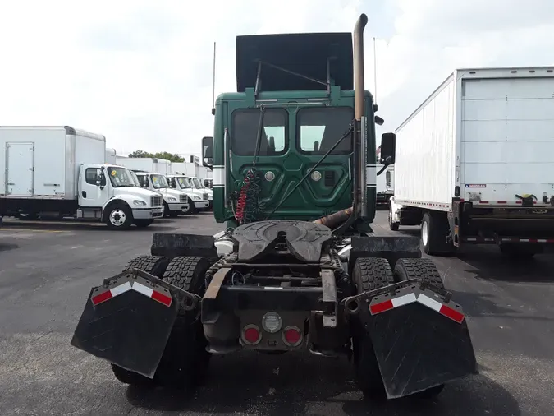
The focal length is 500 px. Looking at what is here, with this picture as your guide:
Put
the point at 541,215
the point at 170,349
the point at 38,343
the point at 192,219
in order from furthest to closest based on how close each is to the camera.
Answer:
the point at 192,219 → the point at 541,215 → the point at 38,343 → the point at 170,349

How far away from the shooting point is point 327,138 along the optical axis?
19.8 ft

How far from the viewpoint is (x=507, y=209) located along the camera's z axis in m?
9.17

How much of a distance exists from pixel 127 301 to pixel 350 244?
2.25m

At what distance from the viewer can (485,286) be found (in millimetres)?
8469

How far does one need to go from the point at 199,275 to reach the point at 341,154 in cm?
272

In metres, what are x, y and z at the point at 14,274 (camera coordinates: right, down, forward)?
(-4.89, 1.23, 9.27)

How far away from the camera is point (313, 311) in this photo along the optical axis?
3398 mm

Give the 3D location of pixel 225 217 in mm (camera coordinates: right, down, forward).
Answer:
(-643, 117, 6180)

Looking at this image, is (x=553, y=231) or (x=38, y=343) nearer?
(x=38, y=343)

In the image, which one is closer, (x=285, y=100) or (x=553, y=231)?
(x=285, y=100)

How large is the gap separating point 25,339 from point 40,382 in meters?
1.42

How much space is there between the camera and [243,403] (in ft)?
12.5

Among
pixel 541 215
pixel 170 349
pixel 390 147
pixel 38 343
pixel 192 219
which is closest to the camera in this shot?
pixel 170 349

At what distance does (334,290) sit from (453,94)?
7238 mm

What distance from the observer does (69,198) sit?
18312 mm

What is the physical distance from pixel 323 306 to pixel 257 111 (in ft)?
11.0

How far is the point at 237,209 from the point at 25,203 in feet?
51.6

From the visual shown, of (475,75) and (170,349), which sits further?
(475,75)

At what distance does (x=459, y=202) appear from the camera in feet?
30.3

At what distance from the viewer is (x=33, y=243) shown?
45.3 ft

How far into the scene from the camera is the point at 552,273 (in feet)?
31.8

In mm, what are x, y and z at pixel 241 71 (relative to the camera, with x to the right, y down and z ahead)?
(-485, -1865, 6828)
